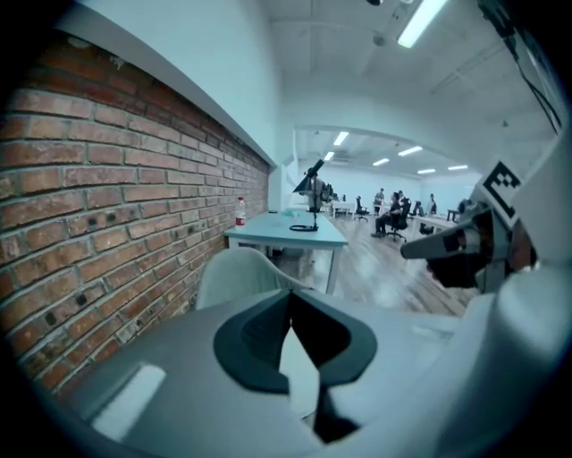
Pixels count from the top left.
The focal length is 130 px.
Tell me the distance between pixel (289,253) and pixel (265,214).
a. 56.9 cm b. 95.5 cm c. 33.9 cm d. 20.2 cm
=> b
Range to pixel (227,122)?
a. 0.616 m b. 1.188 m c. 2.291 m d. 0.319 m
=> a
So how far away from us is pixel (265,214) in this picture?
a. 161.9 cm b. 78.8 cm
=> a
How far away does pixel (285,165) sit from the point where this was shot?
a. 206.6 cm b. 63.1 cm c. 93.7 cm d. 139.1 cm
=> a
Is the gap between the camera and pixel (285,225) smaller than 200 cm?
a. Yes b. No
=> a
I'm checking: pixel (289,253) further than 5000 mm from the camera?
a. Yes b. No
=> b
